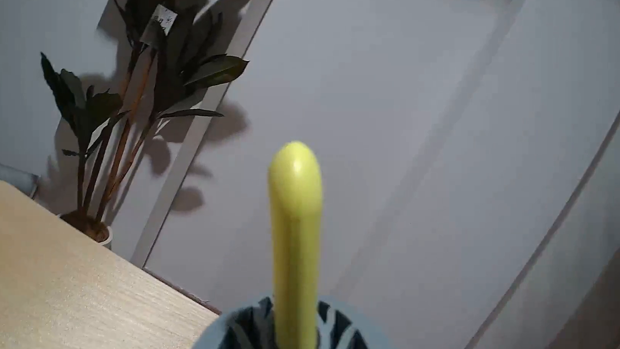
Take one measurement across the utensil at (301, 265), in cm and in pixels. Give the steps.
Physical size ≈ 1.0 cm
Edge pixels: (272, 267), (319, 265)
Size in the image = √((319 - 272)² + (267 - 265)²) = 47 px
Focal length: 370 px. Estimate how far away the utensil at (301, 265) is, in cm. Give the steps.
Distance = focal length × physical size / size in the image = 370 × 1.0 / 47 = 7.9 cm
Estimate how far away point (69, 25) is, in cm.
147.8
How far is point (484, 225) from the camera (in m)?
1.270
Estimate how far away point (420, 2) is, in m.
1.332
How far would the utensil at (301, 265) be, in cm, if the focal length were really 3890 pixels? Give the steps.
Distance = focal length × physical size / size in the image = 3890 × 1.0 / 47 = 82.8 cm
